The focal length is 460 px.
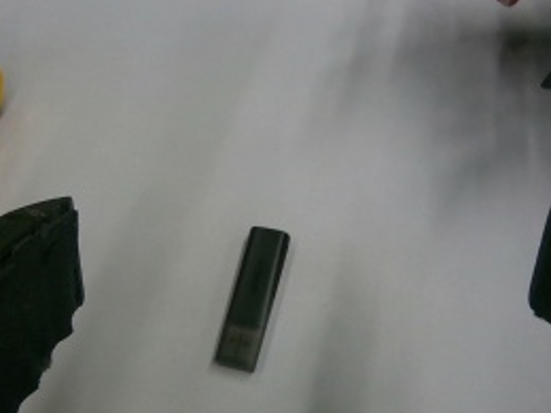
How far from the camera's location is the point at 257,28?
30.8cm

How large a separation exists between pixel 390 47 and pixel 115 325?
0.760 ft

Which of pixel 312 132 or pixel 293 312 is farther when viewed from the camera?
pixel 312 132

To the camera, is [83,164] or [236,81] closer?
[83,164]

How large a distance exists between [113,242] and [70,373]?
6.0cm

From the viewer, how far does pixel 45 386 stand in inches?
6.86

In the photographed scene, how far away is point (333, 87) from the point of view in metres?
0.274

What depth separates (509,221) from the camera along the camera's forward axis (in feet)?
0.721

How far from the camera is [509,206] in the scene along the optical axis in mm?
224

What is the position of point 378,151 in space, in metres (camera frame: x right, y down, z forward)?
(0.054, -0.029, 0.244)

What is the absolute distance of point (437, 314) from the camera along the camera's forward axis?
19.3cm

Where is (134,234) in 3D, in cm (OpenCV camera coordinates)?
(-6.6, 1.3, 21.4)

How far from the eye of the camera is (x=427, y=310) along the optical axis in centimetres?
19.4

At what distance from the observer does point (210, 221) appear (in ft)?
0.717

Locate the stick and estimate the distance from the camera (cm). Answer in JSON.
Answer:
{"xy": [255, 297], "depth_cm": 18.8}

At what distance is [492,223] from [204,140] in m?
0.150

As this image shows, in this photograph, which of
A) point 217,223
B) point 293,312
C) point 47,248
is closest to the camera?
point 47,248
